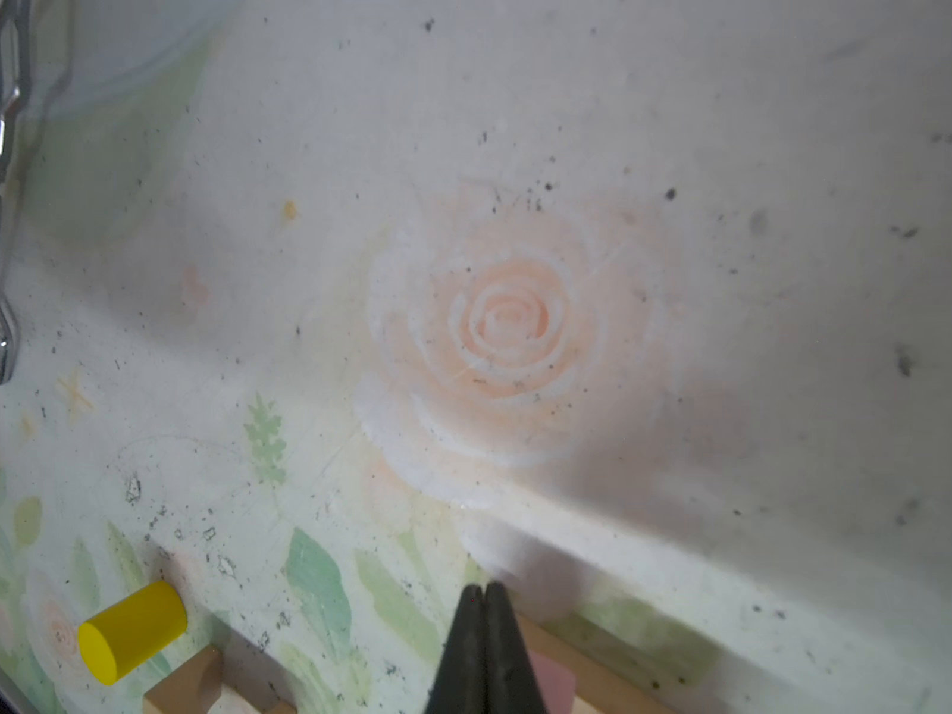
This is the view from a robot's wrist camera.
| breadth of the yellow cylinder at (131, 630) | 29mm |
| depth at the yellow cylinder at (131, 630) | 184mm |
